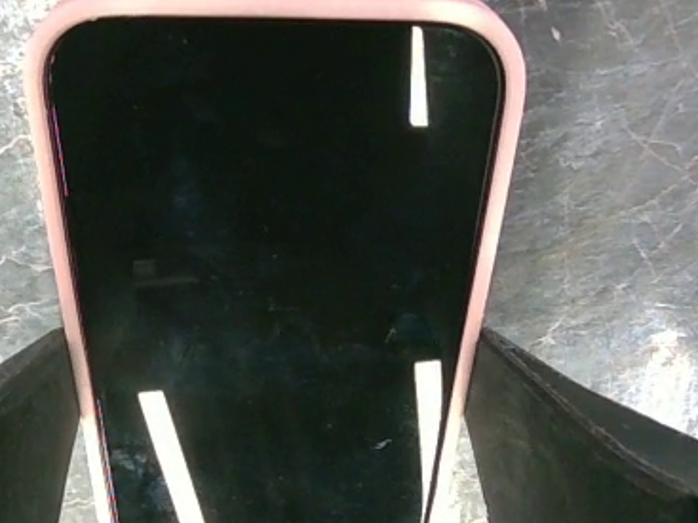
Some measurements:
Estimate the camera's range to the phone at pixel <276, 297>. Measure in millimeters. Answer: Close to 129 mm.
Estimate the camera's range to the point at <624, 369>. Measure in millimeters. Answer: Close to 162 mm.
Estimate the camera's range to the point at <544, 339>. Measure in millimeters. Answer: Close to 156 mm.
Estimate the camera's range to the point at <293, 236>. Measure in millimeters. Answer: Close to 122 mm.
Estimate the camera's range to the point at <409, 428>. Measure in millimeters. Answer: Close to 147 mm.
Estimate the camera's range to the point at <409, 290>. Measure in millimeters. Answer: Close to 130 mm.
